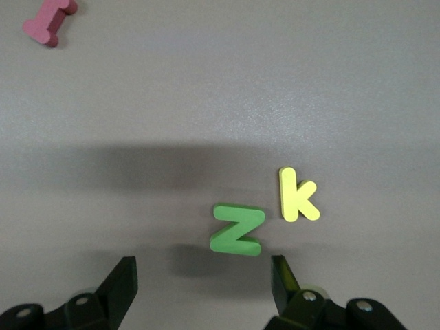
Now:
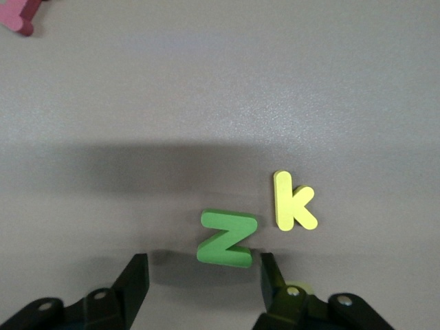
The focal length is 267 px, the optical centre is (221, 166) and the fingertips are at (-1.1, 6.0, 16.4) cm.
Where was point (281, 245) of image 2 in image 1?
[287, 235]
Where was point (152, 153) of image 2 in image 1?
[168, 153]
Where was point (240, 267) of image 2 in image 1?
[249, 255]
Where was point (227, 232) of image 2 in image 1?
[237, 224]
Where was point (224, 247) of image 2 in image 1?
[235, 238]
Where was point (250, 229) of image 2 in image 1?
[258, 221]
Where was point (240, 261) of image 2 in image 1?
[249, 250]
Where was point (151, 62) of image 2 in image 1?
[166, 69]
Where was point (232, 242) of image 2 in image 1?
[242, 233]
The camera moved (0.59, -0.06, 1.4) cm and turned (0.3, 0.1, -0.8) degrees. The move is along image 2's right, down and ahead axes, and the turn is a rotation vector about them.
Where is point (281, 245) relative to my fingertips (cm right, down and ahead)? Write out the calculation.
Match in image 1: (287, 235)
Lens distortion: small
With the camera's turn undone = (287, 235) rotated by (-0.3, -0.1, 0.8) degrees = (286, 237)
Parallax in y = 237 - 245 = -8 px, too small to triangulate
Depth by eye: about 15.4 cm
Right of the camera = (x - centre x) * depth / focal length = (281 - 221) * 15.4 / 267 = 3.5 cm
Down from the camera = (y - centre y) * depth / focal length = (245 - 166) * 15.4 / 267 = 4.6 cm
Offset = (right, down, depth) - fingertips = (3.5, 4.6, 15.4) - (-1.1, 6.0, 16.4) = (4.6, -1.4, -1.0) cm
Between the fingers? maybe
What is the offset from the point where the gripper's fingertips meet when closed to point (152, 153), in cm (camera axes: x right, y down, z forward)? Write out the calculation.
Match in image 1: (168, 153)
Lens distortion: small
With the camera's turn undone = (168, 153) rotated by (-0.3, -0.1, 0.8) degrees = (168, 154)
Parallax in x = 168 - 152 = 16 px
Pixels from centre = 168 - 221 = -53 px
Depth = (focal length * move right - pixels from centre * move ahead) / parallax = (267 * 0.59 - (-53) * 1.4) / 16 = (157.53 - (-74.2)) / 16 = 231.73 / 16 = 14.5 cm
Right of the camera = (x - centre x) * depth / focal length = (152 - 221) * 14.5 / 267 = -3.7 cm
Down from the camera = (y - centre y) * depth / focal length = (153 - 166) * 14.5 / 267 = -0.7 cm
Offset = (right, down, depth) - fingertips = (-3.7, -0.7, 14.5) - (-1.1, 6.0, 16.4) = (-2.6, -6.7, -1.9) cm
Between the fingers? no
